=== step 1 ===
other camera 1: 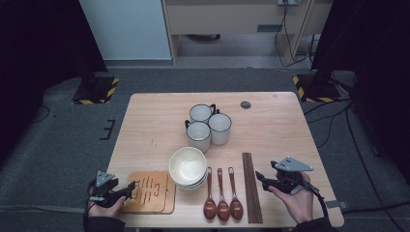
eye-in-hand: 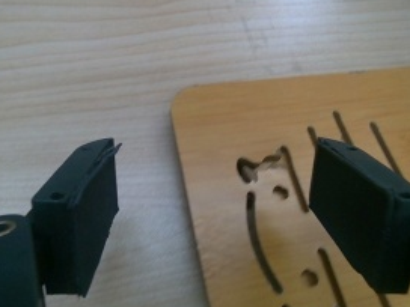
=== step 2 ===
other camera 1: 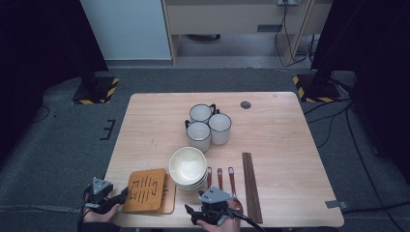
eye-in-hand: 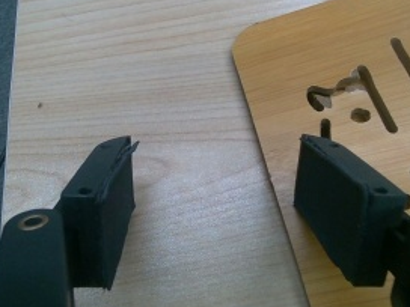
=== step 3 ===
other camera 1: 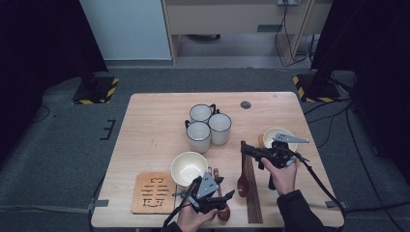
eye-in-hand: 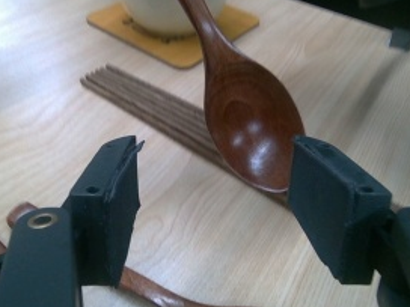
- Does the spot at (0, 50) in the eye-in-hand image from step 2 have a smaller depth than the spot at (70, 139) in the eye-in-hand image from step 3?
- No
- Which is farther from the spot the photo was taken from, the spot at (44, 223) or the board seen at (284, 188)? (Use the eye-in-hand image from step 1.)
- The board seen at (284, 188)
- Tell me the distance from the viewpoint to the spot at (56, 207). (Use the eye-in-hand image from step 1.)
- Roughly 6.4 cm
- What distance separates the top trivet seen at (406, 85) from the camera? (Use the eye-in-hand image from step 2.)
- Roughly 10.8 cm
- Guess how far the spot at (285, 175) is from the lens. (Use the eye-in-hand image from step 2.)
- Roughly 11.8 cm
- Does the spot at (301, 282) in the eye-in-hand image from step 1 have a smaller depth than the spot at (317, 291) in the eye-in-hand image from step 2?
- No
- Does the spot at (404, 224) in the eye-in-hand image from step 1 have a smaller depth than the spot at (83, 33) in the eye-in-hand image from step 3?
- Yes
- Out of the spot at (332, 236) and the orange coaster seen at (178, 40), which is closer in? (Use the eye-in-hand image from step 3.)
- The spot at (332, 236)
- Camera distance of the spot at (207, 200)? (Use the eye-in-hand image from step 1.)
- Roughly 13.1 cm
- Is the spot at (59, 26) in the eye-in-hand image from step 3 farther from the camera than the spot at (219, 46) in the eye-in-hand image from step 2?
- Yes
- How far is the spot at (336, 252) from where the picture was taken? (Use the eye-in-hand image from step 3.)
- Roughly 8.0 cm
